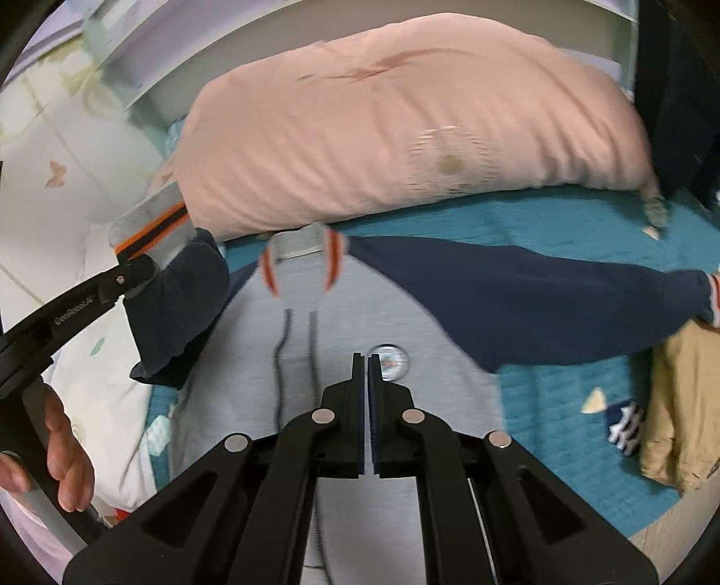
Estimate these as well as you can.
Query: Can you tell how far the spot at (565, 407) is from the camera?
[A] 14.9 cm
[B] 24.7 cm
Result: B
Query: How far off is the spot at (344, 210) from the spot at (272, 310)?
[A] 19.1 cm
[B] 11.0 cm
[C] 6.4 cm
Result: A
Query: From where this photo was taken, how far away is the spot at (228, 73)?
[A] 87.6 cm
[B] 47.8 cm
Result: B
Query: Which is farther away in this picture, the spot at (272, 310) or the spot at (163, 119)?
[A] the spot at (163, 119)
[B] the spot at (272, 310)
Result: A
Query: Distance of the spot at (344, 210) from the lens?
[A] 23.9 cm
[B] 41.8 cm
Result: B
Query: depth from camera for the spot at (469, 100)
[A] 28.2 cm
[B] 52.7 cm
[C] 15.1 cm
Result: A
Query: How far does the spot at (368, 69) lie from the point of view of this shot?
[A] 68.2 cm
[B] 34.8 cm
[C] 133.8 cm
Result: B
